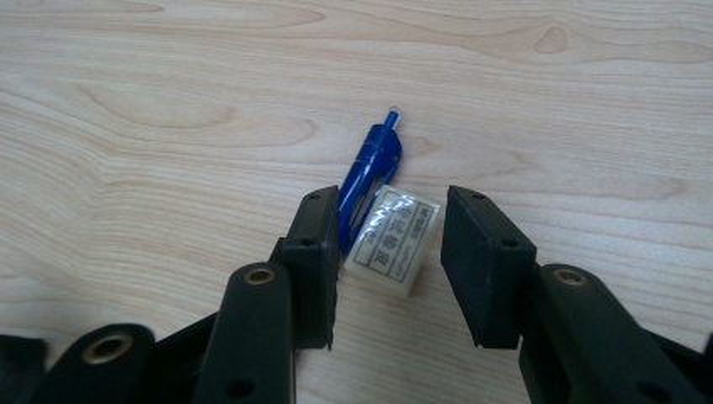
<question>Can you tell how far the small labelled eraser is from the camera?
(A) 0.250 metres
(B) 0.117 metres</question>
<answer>(B) 0.117 metres</answer>
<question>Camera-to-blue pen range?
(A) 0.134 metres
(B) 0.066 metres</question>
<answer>(A) 0.134 metres</answer>
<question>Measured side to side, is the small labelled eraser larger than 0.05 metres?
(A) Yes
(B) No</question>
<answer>(B) No</answer>
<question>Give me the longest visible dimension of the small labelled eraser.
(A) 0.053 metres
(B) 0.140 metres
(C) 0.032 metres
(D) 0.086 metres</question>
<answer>(C) 0.032 metres</answer>
